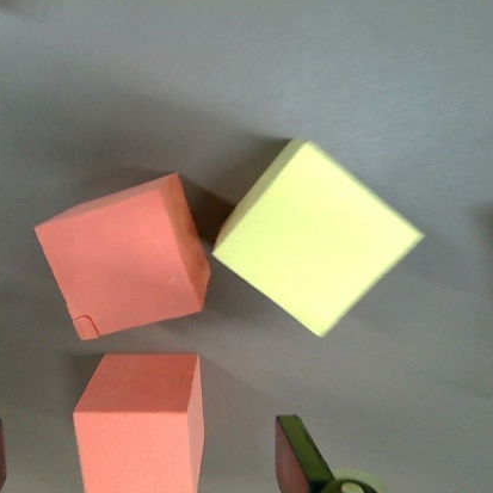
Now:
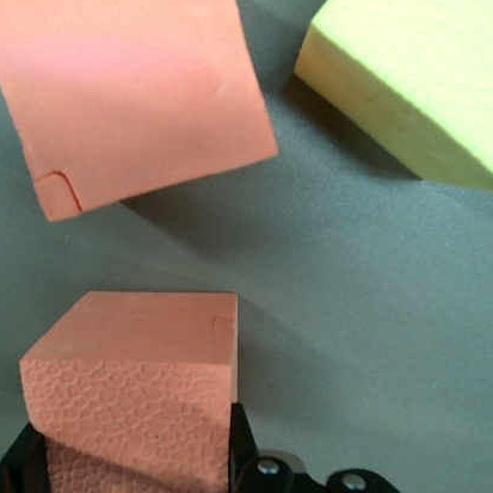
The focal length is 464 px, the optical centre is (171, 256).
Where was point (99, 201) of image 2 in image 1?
[109, 330]
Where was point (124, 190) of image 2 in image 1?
[122, 325]
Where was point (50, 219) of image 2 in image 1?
[82, 338]
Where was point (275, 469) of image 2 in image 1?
on the gripper
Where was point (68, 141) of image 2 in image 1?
[91, 301]
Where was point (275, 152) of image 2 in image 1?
[200, 309]
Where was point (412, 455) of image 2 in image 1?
hidden
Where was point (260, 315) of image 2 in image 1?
[211, 367]
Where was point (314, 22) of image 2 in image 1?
[214, 252]
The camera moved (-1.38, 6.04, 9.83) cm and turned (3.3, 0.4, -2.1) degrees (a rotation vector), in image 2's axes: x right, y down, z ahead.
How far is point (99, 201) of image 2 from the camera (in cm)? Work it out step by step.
Match in image 1: (109, 330)
Lens distortion: small
Without the rotation = (109, 330) rotated by (-3.3, -0.4, 2.1) degrees = (102, 355)
Disparity in y = 355 - 201 = 154 px
Pixels from centre = 355 - 256 = 99 px
Depth = (focal length · move down - pixels from centre · move ahead) / disparity = (464 · 6.04 - 99 · 9.83) / 154 = (2802.56 - 973.17) / 154 = 1829.39 / 154 = 11.9 cm
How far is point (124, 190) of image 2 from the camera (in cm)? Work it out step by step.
Match in image 1: (122, 325)
Lens distortion: small
Without the rotation = (122, 325) rotated by (-3.3, -0.4, 2.1) degrees = (115, 351)
Disparity in y = 351 - 190 = 161 px
Pixels from centre = 351 - 256 = 95 px
Depth = (focal length · move down - pixels from centre · move ahead) / disparity = (464 · 6.04 - 95 · 9.83) / 161 = (2802.56 - 933.85) / 161 = 1868.71 / 161 = 11.6 cm
